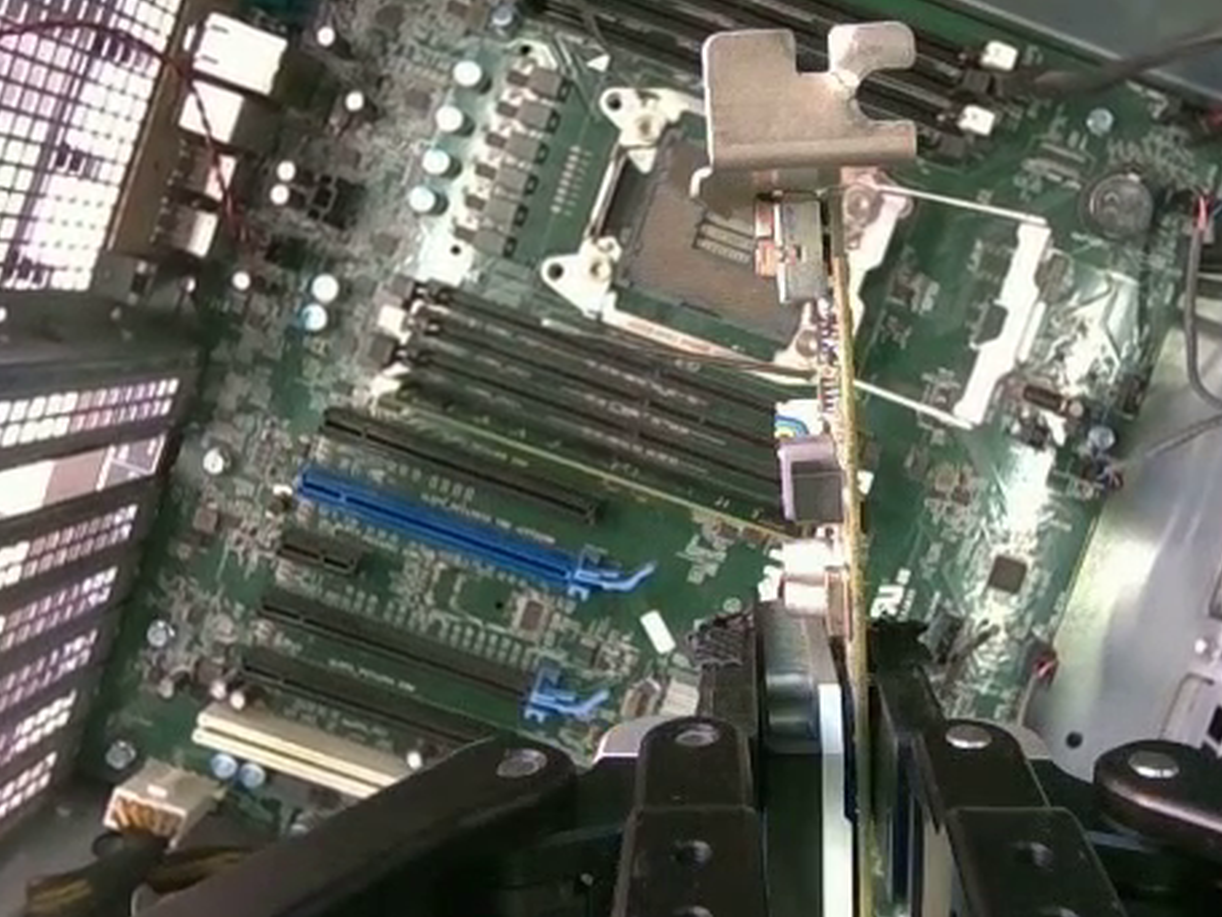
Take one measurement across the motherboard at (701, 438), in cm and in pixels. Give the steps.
True span ≈ 28.9 cm
Opposite edges: (204, 270), (1075, 564)
Apparent span = √((1075 − 204)² + (564 − 270)²) = 919 px
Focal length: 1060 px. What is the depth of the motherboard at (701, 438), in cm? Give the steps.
Depth = focal length × true span / apparent span = 1060 × 28.9 / 919 = 33.3 cm
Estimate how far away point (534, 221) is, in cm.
33.0
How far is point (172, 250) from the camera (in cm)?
31.5
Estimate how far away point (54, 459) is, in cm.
26.9
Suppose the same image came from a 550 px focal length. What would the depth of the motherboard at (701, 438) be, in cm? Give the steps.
Depth = focal length × true span / apparent span = 550 × 28.9 / 919 = 17.3 cm
